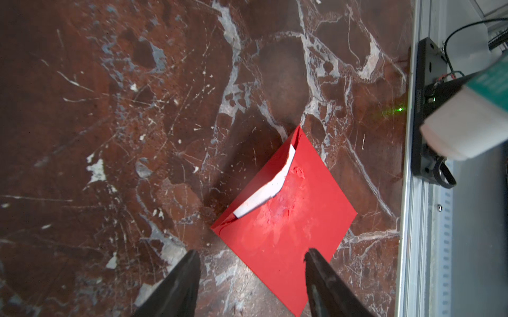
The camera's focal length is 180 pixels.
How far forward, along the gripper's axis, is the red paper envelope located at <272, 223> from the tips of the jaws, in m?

0.041

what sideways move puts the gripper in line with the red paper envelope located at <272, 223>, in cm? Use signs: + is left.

-1.6

